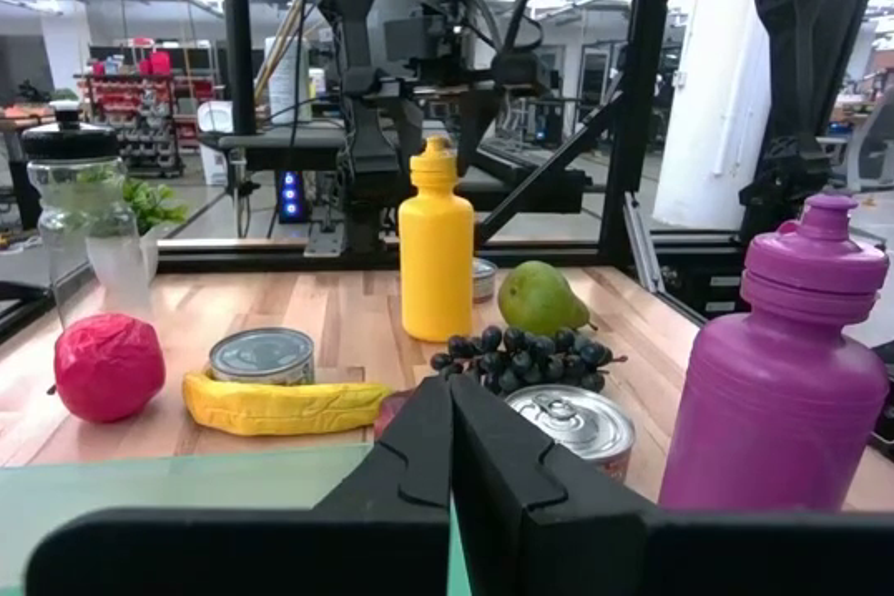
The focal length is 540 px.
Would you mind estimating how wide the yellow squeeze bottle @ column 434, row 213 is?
0.070 metres

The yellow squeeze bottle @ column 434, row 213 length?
0.196 metres

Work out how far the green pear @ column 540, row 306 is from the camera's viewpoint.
0.525 metres

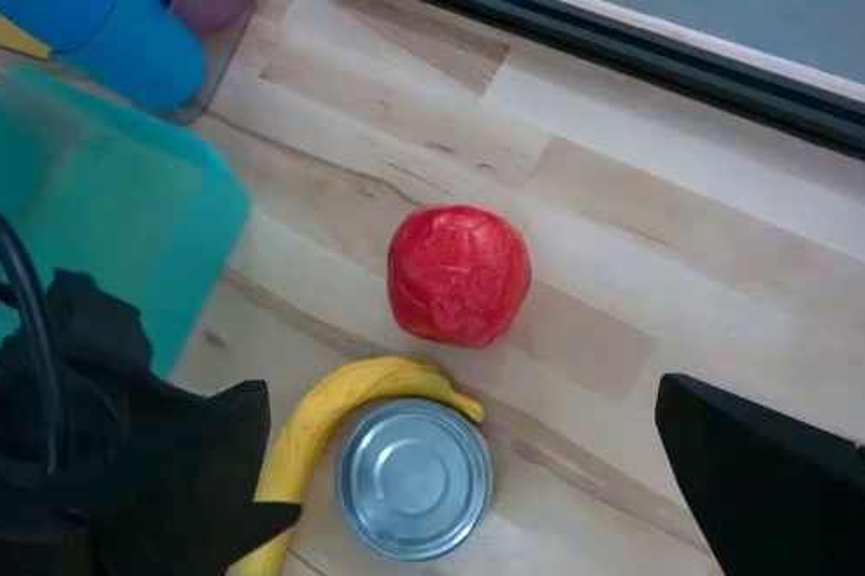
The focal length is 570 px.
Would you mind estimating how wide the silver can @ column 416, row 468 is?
0.084 metres

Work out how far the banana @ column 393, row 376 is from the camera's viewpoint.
0.324 metres

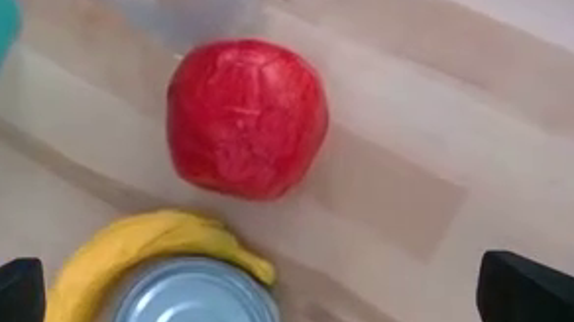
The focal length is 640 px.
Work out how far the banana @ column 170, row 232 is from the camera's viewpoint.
0.324 metres

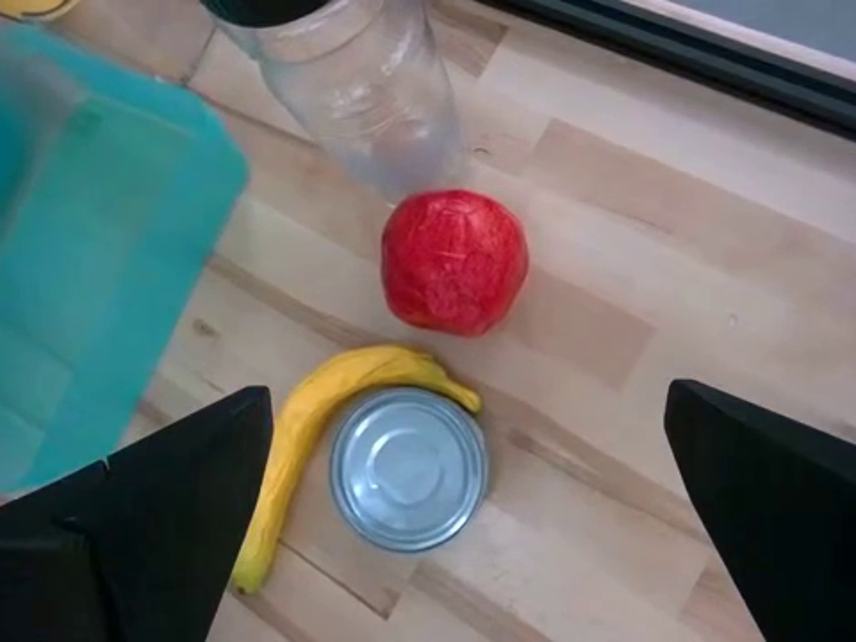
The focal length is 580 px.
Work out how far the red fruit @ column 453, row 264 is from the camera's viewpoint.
0.276 metres

